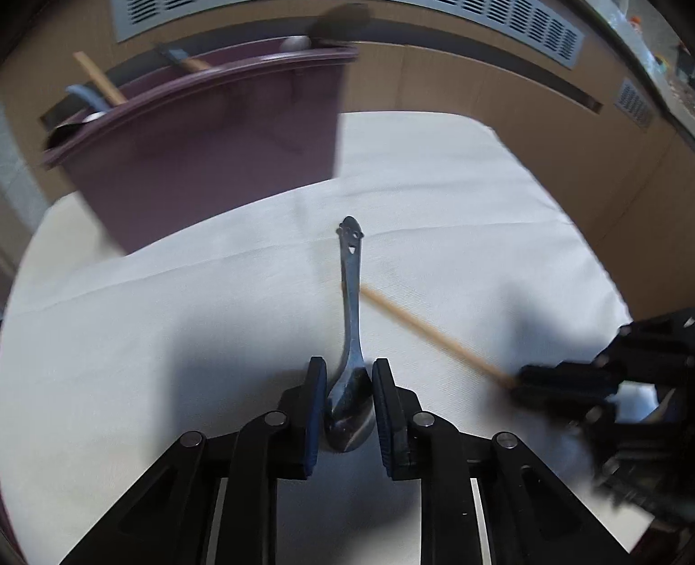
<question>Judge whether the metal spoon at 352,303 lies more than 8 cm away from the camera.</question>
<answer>yes</answer>
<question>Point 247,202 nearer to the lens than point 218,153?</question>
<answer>no</answer>
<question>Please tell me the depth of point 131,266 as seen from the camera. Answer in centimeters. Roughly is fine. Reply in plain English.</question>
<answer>The camera is 16 cm from point 131,266.</answer>
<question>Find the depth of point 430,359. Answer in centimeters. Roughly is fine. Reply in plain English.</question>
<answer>Roughly 14 cm.</answer>
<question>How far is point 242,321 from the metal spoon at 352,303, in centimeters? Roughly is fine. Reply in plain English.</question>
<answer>About 6 cm.</answer>
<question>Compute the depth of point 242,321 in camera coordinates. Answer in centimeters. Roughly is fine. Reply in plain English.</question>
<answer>Estimated at 14 cm.</answer>
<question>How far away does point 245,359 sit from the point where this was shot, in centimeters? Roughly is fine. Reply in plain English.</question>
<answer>13 cm from the camera.</answer>
